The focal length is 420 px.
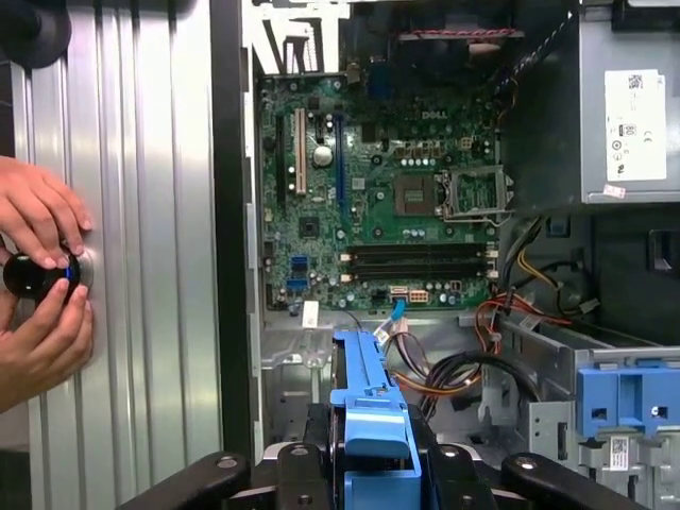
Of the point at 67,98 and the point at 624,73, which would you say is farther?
the point at 67,98

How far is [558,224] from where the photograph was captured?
0.45m

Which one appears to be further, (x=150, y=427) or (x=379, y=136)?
(x=150, y=427)

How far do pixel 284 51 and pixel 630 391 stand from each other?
0.39 m

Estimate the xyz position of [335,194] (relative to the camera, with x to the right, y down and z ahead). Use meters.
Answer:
(-0.005, -0.068, 0.438)

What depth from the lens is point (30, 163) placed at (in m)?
0.45

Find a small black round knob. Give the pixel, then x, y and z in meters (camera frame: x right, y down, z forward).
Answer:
[36, 275], at (-0.300, 0.015, 0.411)

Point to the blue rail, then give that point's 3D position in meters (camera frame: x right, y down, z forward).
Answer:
[371, 409], at (0.009, 0.044, 0.125)

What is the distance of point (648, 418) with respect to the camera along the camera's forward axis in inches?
11.40

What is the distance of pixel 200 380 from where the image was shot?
1.523 ft

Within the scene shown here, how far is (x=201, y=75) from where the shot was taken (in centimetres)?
45.4

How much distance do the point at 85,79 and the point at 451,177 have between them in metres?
0.41

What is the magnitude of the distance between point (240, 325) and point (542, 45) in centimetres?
33.0

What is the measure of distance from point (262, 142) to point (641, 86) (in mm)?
324

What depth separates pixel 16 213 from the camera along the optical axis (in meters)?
0.40

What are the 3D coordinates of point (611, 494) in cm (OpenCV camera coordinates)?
(6.0, 5.2, 9.3)

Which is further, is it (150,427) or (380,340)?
(150,427)

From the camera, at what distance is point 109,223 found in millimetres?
458

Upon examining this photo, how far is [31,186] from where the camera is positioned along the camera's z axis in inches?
16.29
